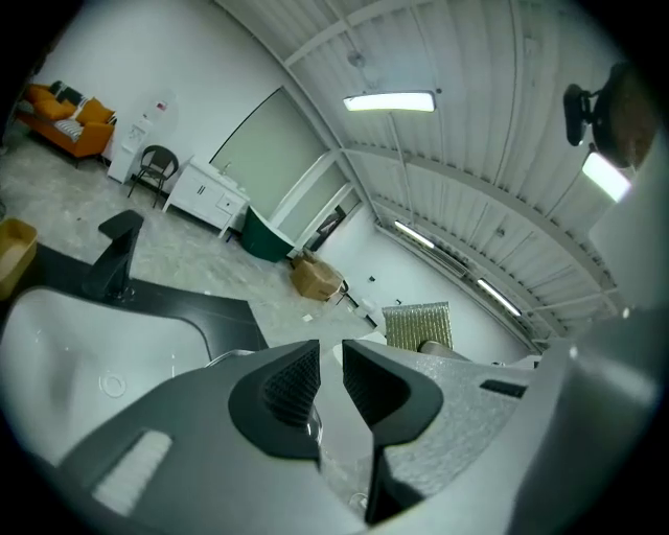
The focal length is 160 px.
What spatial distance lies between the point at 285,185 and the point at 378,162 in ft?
6.529

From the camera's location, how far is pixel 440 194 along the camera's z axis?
2.264 meters

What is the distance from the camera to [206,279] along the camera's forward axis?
1404 millimetres

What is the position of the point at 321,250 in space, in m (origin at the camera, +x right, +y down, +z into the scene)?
(-0.323, -0.401, 4.785)

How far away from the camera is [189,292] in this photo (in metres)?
0.368

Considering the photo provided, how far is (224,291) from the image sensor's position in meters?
1.496

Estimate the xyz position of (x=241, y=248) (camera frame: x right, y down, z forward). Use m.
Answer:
(-1.626, -0.274, 2.616)

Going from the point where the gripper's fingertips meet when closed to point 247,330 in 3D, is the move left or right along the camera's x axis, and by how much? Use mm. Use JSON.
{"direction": "left", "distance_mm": 273}

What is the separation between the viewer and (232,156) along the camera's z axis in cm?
211.4

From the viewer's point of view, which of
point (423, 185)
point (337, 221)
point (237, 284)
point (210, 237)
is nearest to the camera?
point (237, 284)

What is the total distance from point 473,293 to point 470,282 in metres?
0.313

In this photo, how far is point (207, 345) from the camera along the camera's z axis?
0.302 metres

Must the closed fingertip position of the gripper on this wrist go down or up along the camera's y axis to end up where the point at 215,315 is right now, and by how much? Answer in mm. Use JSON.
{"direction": "down", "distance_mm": 99}

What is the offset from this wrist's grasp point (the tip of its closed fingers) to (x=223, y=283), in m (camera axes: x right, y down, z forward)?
(-1.239, 0.179, 1.460)

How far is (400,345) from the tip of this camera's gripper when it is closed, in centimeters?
11.5

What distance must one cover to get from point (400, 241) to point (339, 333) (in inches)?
136.88

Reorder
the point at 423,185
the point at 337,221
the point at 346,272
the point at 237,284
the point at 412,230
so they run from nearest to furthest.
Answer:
1. the point at 237,284
2. the point at 423,185
3. the point at 412,230
4. the point at 337,221
5. the point at 346,272

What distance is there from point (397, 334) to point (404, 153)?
2892mm

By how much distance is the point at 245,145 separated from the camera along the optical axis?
2.133 metres

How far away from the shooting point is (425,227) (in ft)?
10.690

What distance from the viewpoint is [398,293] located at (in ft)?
14.762

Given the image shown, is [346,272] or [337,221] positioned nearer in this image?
[337,221]

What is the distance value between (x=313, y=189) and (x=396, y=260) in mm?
3284

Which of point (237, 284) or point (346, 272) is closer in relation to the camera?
point (237, 284)

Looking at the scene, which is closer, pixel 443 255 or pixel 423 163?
pixel 423 163

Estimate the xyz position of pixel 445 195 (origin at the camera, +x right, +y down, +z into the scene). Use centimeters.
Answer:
(191.0, -113.3, 218.5)

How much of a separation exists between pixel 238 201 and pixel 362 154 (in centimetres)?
240.3
